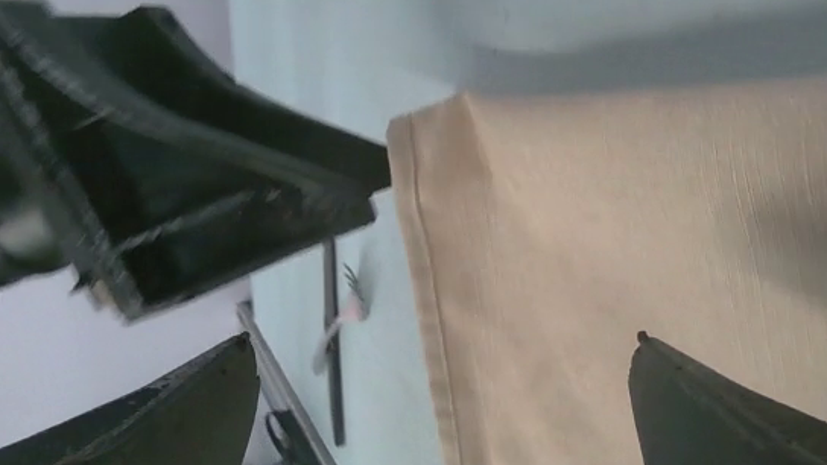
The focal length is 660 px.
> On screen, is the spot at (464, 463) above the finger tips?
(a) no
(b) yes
a
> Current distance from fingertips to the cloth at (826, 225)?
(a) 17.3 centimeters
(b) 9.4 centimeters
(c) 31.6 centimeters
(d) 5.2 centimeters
b
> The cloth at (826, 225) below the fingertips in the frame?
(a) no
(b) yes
a
